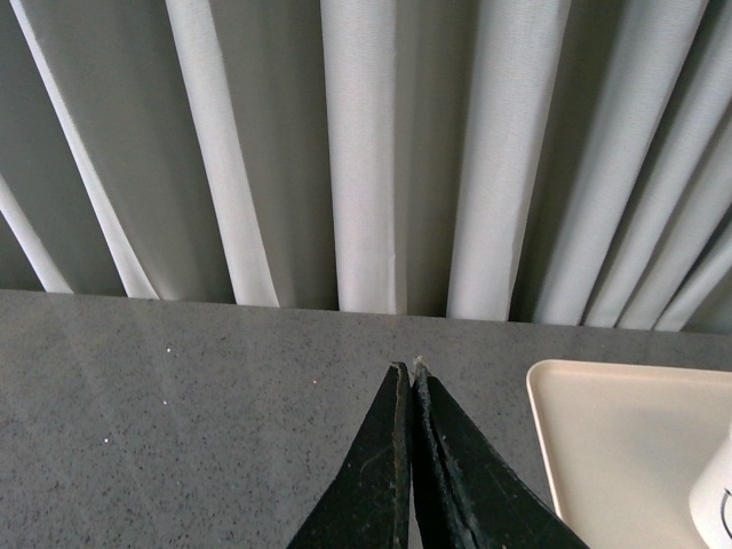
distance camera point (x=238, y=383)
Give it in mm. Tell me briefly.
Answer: Measured from the camera, point (x=238, y=383) is 456 millimeters away.
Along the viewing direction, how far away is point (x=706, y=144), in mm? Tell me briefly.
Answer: Relative to the camera, point (x=706, y=144) sits at a depth of 374 millimeters.
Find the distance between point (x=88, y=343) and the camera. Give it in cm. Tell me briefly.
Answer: Point (x=88, y=343) sits 50.5 centimeters from the camera.
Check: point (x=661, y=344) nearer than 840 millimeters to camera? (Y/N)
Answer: Y
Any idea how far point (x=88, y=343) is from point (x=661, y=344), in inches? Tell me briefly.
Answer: The vector from point (x=88, y=343) to point (x=661, y=344) has a length of 25.3 inches.
